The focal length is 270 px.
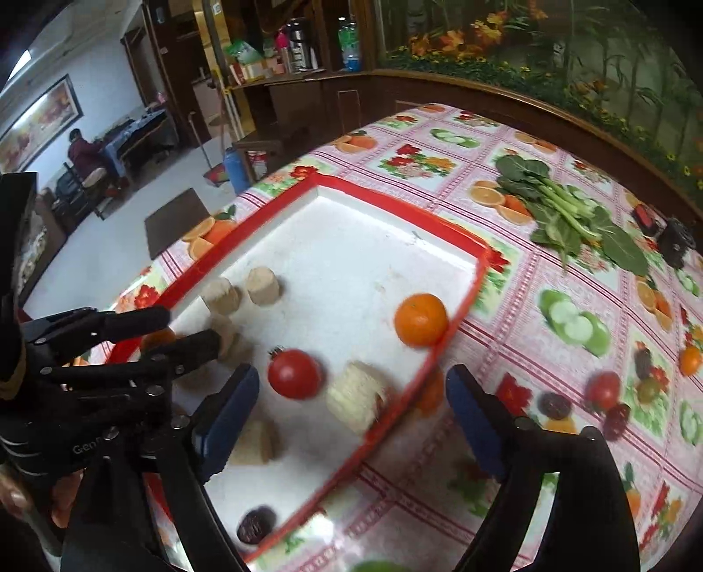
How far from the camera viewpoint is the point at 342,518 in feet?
0.39

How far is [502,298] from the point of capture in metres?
0.19

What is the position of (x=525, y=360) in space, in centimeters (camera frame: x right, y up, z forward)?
(12.8, -4.9, 16.2)

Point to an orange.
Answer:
[421, 319]

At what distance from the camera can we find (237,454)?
0.410ft

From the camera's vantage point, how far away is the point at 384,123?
0.40m

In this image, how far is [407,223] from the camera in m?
0.24

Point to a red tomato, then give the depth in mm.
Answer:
(295, 373), 150 mm

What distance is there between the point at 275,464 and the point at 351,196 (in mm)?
242

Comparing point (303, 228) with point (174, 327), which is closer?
point (174, 327)

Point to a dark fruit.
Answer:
(256,524)

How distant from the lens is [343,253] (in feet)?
0.78

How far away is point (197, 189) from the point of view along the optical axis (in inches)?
75.57

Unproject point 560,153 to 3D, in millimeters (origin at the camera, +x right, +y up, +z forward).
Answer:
(383, 253, 326)

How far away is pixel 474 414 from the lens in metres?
0.08

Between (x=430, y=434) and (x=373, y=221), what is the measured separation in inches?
7.68

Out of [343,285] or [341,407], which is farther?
[343,285]

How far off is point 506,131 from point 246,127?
6.304 ft

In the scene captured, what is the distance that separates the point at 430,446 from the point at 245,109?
7.065 ft
